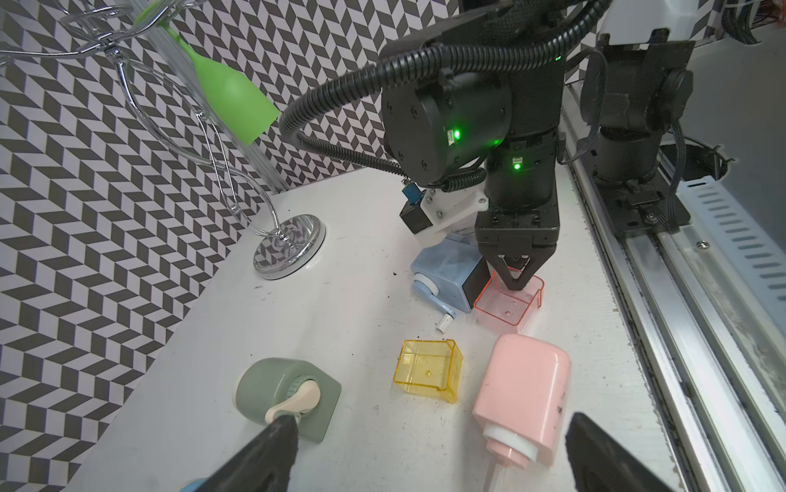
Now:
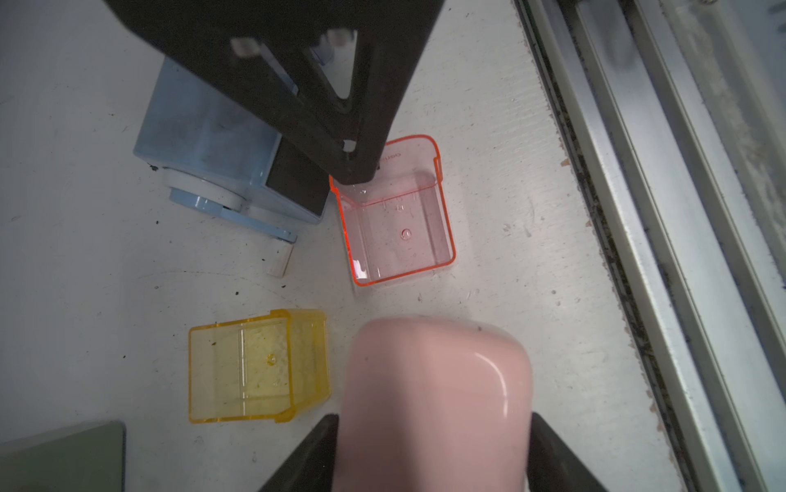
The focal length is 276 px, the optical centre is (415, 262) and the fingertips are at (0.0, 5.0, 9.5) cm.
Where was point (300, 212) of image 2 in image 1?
[465, 304]
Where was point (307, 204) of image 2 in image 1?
[469, 301]
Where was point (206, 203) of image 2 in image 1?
[426, 289]
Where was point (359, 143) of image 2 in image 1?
[521, 276]
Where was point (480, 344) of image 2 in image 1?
[547, 345]
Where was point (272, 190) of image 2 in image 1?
[462, 289]
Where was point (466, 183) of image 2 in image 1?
[553, 309]
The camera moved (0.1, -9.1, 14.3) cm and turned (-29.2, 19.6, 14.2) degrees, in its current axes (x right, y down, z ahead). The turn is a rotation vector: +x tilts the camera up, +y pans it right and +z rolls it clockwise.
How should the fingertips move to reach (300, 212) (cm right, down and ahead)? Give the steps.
Match in image 1: (465, 304)
Lens distortion: small
Without the rotation = (465, 304) rotated by (29.2, -19.6, -14.2) degrees = (359, 156)
Parallax in x = 359 − 300 = 59 px
Pixels from centre = 359 − 415 = -56 px
Depth = (focal length × move right − pixels from centre × move ahead) ÷ parallax = (276 × 0.1 − (-56) × 14.3) ÷ 59 = (27.6 − (-800.8)) ÷ 59 = 828.4 ÷ 59 = 14.0 cm
Right of the camera ≈ -5.9 cm
Down from the camera ≈ -2.4 cm
Offset = (right, down, depth) − fingertips = (-5.9, -2.4, 14.0) − (0.0, 5.0, 9.5) = (-5.9, -7.4, 4.5) cm
Would the fingertips close on that exact spot? no
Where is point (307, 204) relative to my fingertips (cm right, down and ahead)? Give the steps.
Match in image 1: (469, 301)
Lens distortion: small
Without the rotation = (469, 301) rotated by (29.2, -19.6, -14.2) degrees = (362, 152)
Parallax in x = 362 − 307 = 55 px
Pixels from centre = 362 − 415 = -53 px
Depth = (focal length × move right − pixels from centre × move ahead) ÷ parallax = (276 × 0.1 − (-53) × 14.3) ÷ 55 = (27.6 − (-757.9)) ÷ 55 = 785.5 ÷ 55 = 14.3 cm
Right of the camera ≈ -5.6 cm
Down from the camera ≈ -2.8 cm
Offset = (right, down, depth) − fingertips = (-5.6, -2.8, 14.3) − (0.0, 5.0, 9.5) = (-5.6, -7.8, 4.8) cm
Would the fingertips close on that exact spot? no
